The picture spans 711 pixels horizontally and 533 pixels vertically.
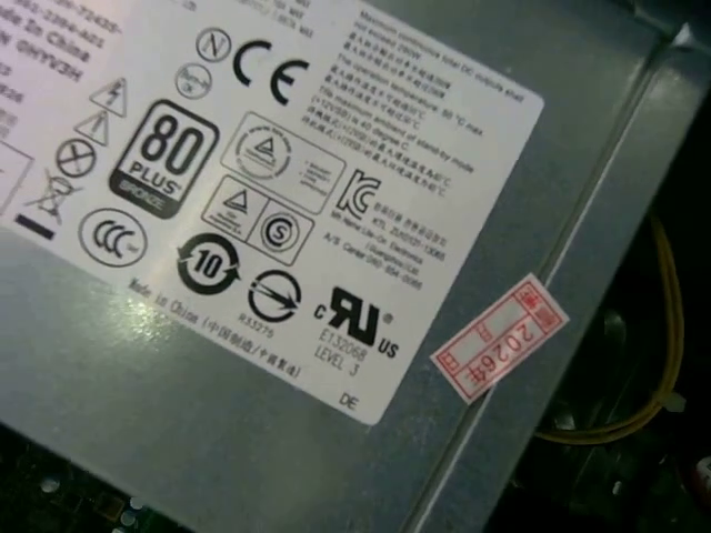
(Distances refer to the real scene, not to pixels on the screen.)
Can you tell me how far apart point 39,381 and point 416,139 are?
0.051 metres

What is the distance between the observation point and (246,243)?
0.164 feet

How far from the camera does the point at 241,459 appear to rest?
0.160 ft

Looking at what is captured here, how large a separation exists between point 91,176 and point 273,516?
44 millimetres

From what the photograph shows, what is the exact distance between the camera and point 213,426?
0.049 m

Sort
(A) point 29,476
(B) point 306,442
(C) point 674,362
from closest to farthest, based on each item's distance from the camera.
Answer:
(B) point 306,442 < (C) point 674,362 < (A) point 29,476

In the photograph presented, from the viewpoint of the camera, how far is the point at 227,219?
50 mm

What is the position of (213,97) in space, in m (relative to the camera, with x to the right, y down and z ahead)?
(-0.017, -0.020, 0.051)

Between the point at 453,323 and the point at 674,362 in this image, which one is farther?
the point at 674,362

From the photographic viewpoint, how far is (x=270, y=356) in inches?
1.94

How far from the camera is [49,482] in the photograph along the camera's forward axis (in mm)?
185

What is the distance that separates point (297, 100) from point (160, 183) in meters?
0.018

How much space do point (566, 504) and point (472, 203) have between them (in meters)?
0.200

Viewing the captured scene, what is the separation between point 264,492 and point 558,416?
0.190 metres

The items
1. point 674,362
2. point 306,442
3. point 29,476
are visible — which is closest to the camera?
point 306,442

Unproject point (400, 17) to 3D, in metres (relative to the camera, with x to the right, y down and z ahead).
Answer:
(0.005, -0.030, 0.052)

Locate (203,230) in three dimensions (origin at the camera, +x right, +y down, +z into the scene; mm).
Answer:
(-17, -5, 50)

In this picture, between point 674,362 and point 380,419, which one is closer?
point 380,419

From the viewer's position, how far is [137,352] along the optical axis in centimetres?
4.9

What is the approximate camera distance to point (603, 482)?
0.640 ft

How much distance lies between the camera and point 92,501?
0.184 meters

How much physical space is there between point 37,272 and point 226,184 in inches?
0.93

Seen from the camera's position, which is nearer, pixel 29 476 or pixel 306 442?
pixel 306 442
